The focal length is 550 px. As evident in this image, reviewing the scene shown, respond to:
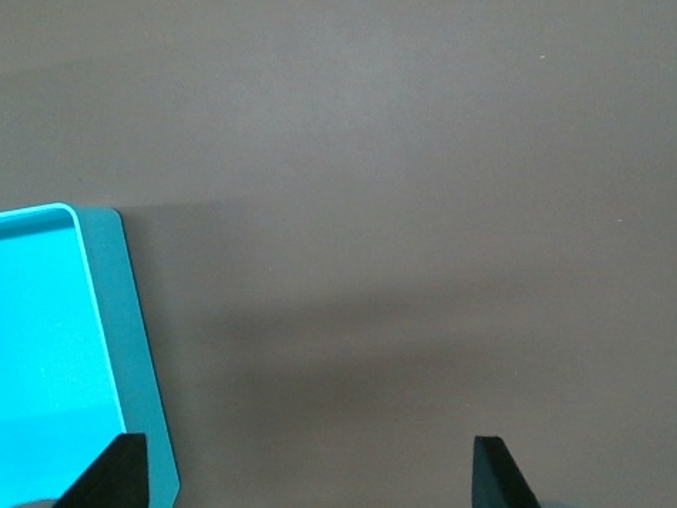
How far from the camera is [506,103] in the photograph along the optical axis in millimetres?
516

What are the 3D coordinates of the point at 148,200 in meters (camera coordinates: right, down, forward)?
(-0.184, -0.052, 0.537)

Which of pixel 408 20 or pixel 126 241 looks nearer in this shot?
pixel 408 20

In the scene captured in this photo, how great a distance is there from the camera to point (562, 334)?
1.799 ft

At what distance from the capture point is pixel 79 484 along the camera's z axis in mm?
125

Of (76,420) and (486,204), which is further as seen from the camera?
(76,420)

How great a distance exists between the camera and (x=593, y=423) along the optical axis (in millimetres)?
561

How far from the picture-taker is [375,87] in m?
0.52

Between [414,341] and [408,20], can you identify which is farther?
[414,341]

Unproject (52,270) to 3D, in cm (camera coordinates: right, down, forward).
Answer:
(-28.3, 1.6, 54.9)

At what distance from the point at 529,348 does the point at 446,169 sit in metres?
0.20

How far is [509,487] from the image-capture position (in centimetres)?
12.2

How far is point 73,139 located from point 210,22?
173 millimetres

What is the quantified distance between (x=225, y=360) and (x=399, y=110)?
29.9 centimetres

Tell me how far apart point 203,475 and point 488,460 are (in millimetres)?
511

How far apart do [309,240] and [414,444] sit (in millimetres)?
235

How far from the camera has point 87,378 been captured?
0.56m

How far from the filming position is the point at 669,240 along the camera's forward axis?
0.53 metres

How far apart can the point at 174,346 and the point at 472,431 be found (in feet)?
1.03

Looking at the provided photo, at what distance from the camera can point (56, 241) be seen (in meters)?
0.54

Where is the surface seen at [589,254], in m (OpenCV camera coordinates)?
(0.246, 0.001, 0.536)
